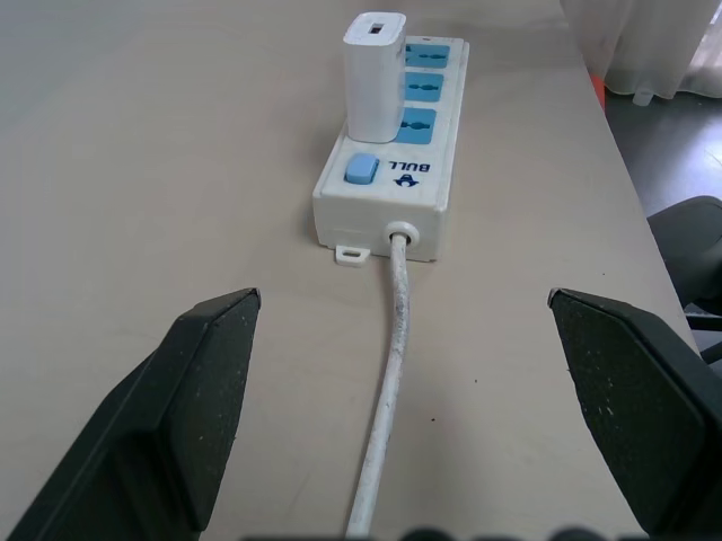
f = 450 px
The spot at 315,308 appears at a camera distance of 0.191m.
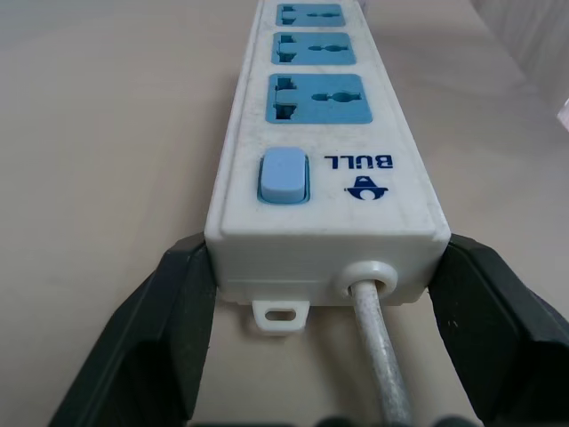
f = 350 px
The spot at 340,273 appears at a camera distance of 0.089m.
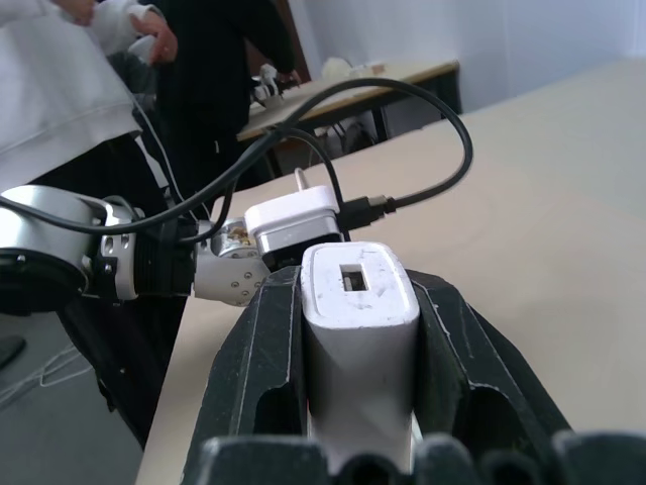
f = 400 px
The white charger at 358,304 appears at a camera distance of 0.074m.
